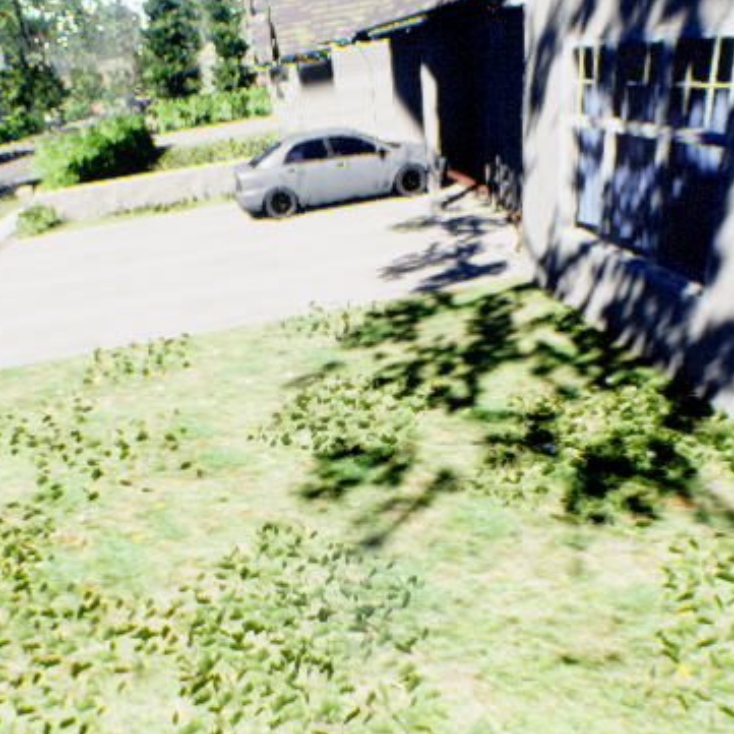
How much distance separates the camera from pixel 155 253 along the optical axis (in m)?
13.9

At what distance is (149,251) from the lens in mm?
14151

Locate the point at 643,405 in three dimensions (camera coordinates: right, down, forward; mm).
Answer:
(2452, 384, 5977)

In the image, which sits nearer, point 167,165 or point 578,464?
point 578,464

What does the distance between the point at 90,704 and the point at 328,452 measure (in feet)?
9.52

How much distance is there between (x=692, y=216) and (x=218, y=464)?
4.83 meters

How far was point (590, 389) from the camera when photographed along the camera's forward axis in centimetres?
626

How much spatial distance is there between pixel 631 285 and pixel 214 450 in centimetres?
446

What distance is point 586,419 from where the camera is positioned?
5.86 m

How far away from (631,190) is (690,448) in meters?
3.21

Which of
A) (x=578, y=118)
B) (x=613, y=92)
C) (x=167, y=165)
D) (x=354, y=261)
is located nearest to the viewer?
(x=613, y=92)

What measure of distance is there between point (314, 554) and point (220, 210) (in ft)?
47.5

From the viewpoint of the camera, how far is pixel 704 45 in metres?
5.86

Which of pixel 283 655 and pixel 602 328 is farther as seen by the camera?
pixel 602 328

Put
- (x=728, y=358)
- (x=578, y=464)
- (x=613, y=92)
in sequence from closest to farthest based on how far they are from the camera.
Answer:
(x=578, y=464), (x=728, y=358), (x=613, y=92)

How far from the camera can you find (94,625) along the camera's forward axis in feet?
13.4

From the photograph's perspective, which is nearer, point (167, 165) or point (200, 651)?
point (200, 651)

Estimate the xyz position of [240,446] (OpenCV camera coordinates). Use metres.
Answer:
(-1.21, 0.78, 6.08)

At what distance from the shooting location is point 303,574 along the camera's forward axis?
4.35 m

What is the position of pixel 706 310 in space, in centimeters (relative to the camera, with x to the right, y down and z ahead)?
(283, -43, 576)

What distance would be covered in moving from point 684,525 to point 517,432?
1595 mm

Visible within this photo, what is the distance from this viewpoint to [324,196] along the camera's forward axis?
50.1ft

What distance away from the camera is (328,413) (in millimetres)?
6488
